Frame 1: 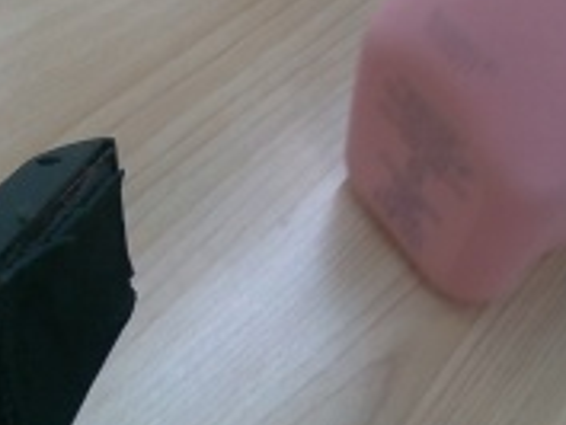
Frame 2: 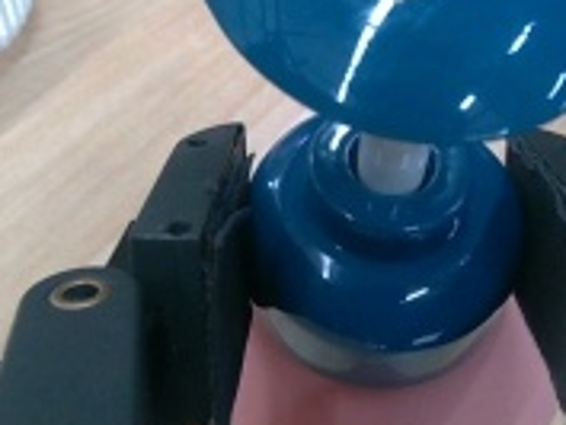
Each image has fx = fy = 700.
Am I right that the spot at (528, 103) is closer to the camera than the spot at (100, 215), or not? Yes
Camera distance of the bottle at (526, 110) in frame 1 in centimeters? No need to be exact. 14 cm
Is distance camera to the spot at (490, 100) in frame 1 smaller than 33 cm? Yes
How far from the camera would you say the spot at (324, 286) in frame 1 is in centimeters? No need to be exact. 21 cm
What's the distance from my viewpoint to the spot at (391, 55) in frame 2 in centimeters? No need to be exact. 6 cm
